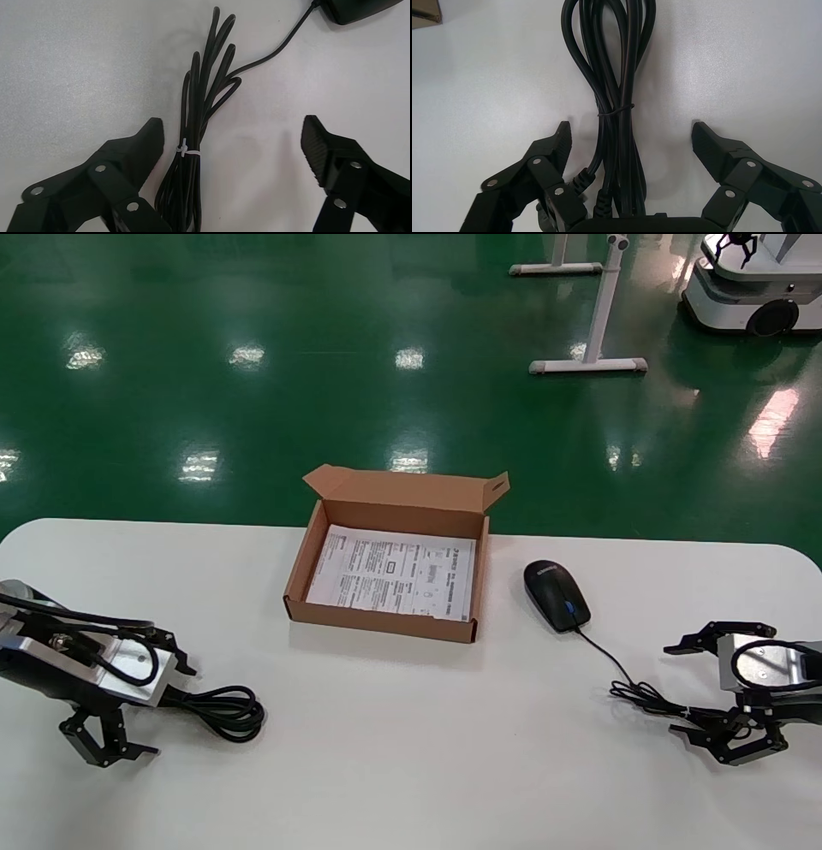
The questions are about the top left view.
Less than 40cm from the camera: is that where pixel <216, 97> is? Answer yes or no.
Yes.
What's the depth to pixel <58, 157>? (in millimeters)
159mm.
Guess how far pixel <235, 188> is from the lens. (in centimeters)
18.1cm.
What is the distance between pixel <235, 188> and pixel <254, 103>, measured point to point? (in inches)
2.3in.
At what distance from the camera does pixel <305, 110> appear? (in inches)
7.6in.
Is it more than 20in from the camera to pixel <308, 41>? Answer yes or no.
No.
